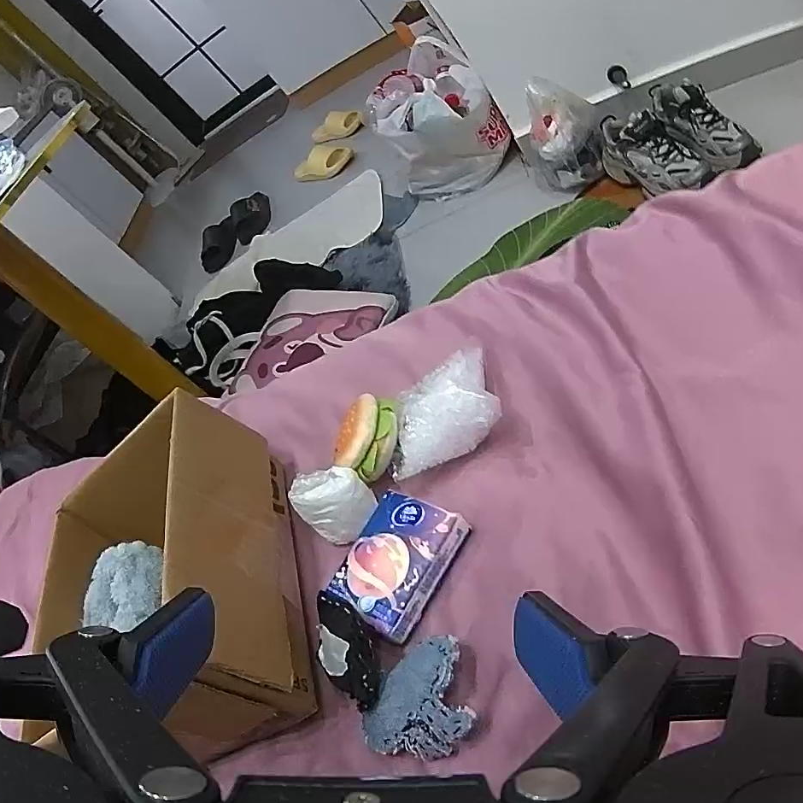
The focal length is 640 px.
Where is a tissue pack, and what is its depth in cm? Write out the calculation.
Position in the image: (397, 563)
Edges: (364, 617), (433, 505)
Apparent span = √((433 − 364)² + (617 − 505)²) = 132 px
Physical span ≈ 6.6 cm
Distance = focal length × physical span ÷ apparent span = 640 × 6.6 ÷ 132 = 32.0 cm
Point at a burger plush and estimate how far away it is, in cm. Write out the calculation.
Position in the image: (369, 432)
Edges: (356, 471), (383, 398)
Apparent span = √((383 − 356)² + (471 − 398)²) = 78 px
Physical span ≈ 4.4 cm
Distance = focal length × physical span ÷ apparent span = 640 × 4.4 ÷ 78 = 36.1 cm
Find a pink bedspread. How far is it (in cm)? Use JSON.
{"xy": [763, 394], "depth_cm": 24.3}
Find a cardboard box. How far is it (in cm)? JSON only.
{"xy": [194, 486], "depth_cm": 32.8}
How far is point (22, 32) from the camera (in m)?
2.210
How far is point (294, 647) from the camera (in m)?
0.312
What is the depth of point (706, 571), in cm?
21.9
